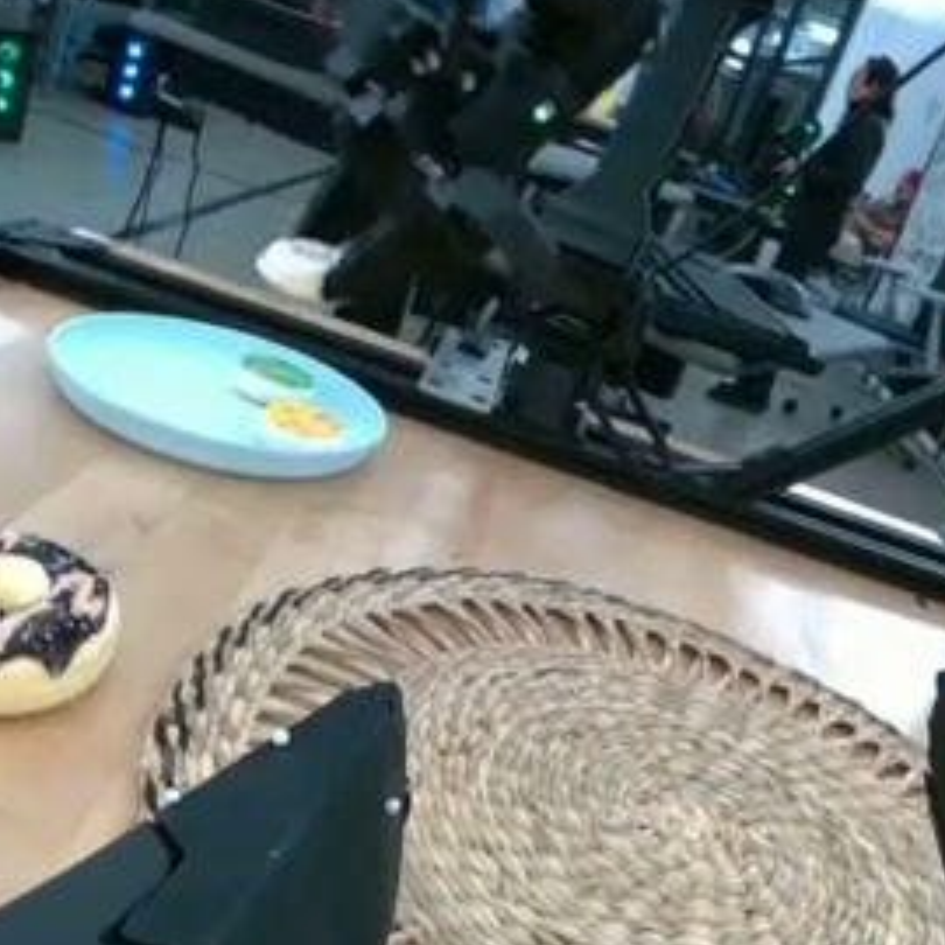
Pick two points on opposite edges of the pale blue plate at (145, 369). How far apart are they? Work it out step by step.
Real span ≈ 17.8 cm
Opposite edges: (49, 356), (382, 439)
Apparent span = √((382 - 49)² + (439 - 356)²) = 343 px
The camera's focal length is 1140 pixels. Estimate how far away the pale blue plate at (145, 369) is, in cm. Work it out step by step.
Distance from the camera = focal length × real span / apparent span = 1140 × 17.8 / 343 = 59.2 cm
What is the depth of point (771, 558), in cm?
75.4
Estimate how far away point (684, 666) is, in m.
0.543
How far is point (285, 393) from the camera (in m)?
0.652
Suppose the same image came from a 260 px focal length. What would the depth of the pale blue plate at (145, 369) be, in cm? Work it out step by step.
Distance from the camera = focal length × real span / apparent span = 260 × 17.8 / 343 = 13.5 cm
